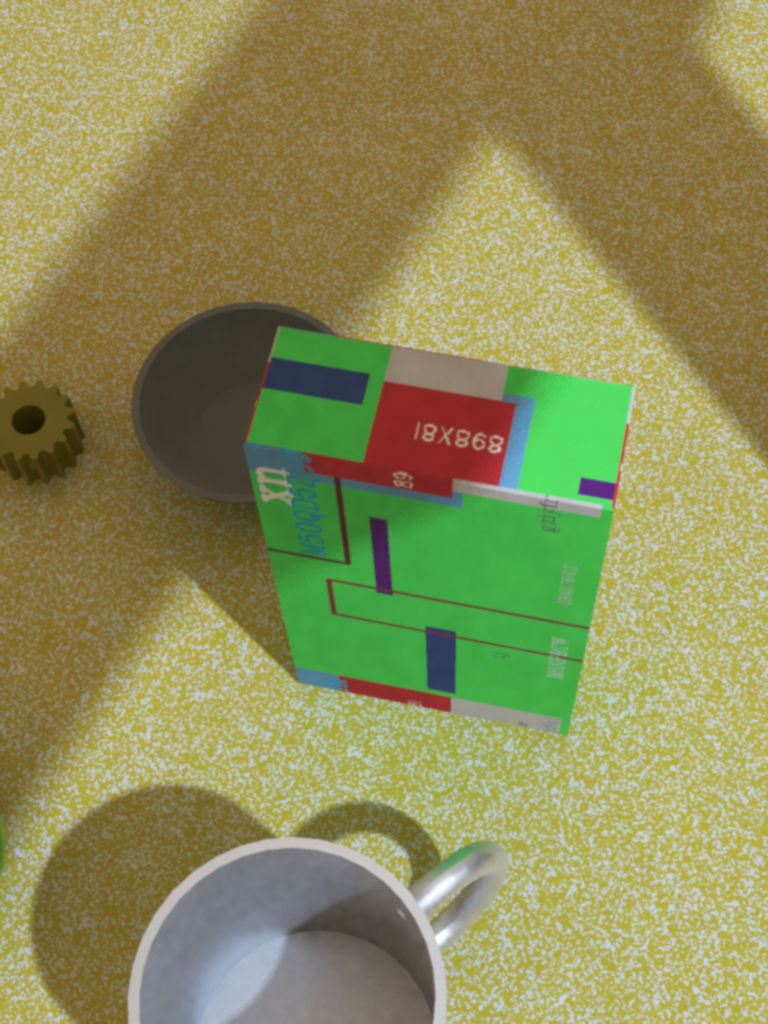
Give the depth of the gear at pixel (38,433) relative to the camera.
(A) 38.8 cm
(B) 154.5 cm
(C) 97.4 cm
(D) 61.5 cm
Answer: (D) 61.5 cm
i need the depth for the box at pixel (436,522)
(A) 84.8 cm
(B) 44.3 cm
Answer: (B) 44.3 cm
please estimate depth for the mug at pixel (308,937)
(A) 108.5 cm
(B) 54.2 cm
Answer: (B) 54.2 cm
Tell me the distance from the viewpoint to the spot at pixel (383,336).
(A) 14.9 cm
(B) 65.3 cm
(C) 31.2 cm
(D) 7.1 cm
Answer: (B) 65.3 cm
Which one is farther, camera-wise: the spot at pixel (579,612) or the spot at pixel (240,464)?
(A) the spot at pixel (579,612)
(B) the spot at pixel (240,464)
Answer: (B) the spot at pixel (240,464)
